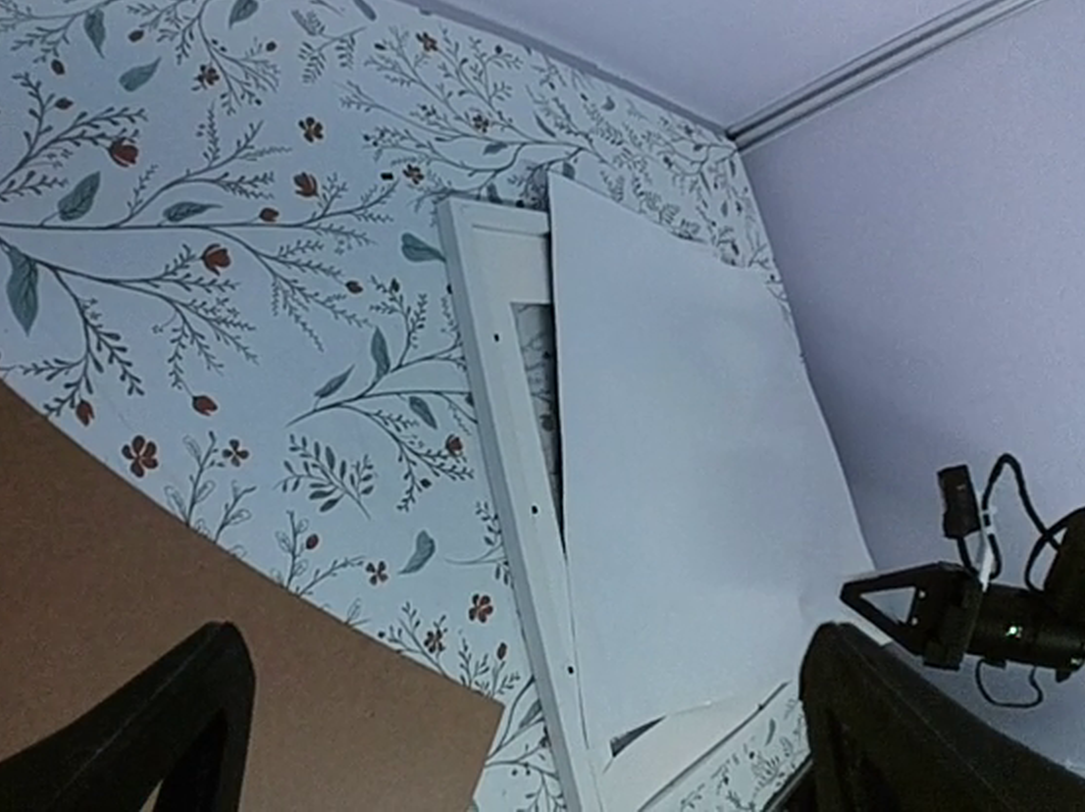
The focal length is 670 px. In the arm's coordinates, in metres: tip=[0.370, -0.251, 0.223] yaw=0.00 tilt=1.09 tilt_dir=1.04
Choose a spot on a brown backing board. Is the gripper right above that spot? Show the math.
Brown backing board: at (50, 581)
Spot straight below the gripper: (172, 612)
Error right in the image ~ -0.055 m
Error up in the image ~ 0.005 m
Image right, in the arm's axes = (cos(yaw), sin(yaw)) = (cos(0.00), sin(0.00)) = (1.000, 0.000)
Image up, in the arm's axes = (-sin(yaw), cos(yaw)) = (0.000, 1.000)
Move = error right * image right + error up * image up = -0.055 * (1.000, 0.000) + 0.005 * (0.000, 1.000) = (-0.055, 0.005) m
Target = tip + move = (0.370, -0.251) + (-0.055, 0.005) = (0.315, -0.246) m
Distance to move = sqrt((-0.055)**2 + 0.005**2) = 0.055 m
Lined up (within 0.02 m)? 0.055 >= 0.02, so no
